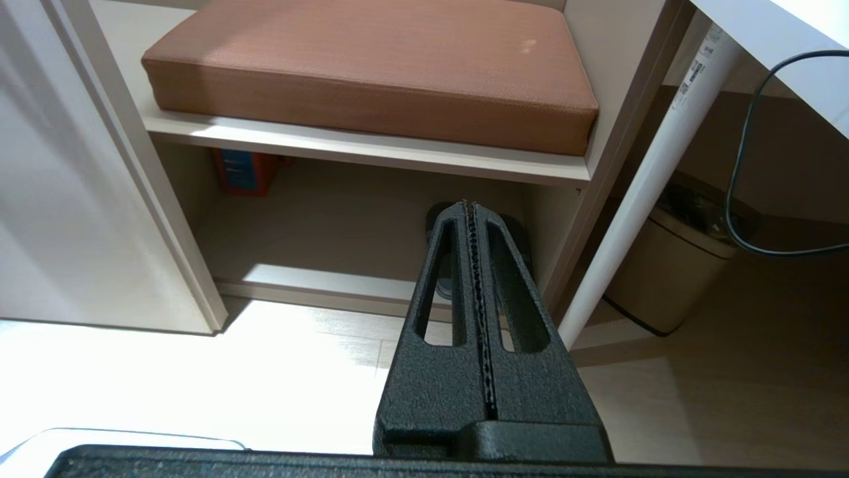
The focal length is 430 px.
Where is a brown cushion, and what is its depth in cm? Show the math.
Location: (452, 70)
Edges: (164, 36), (588, 83)
Apparent size = sqrt((588 - 164)**2 + (83 - 36)**2) = 427 px
Real size ~ 67.5 cm
Distance from the camera = focal length * real size / apparent size = 430 * 67.5 / 427 = 68.0 cm
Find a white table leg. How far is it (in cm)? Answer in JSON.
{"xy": [718, 54], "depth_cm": 43.5}
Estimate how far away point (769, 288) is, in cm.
109.7
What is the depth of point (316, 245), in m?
1.011
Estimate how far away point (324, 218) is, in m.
1.066
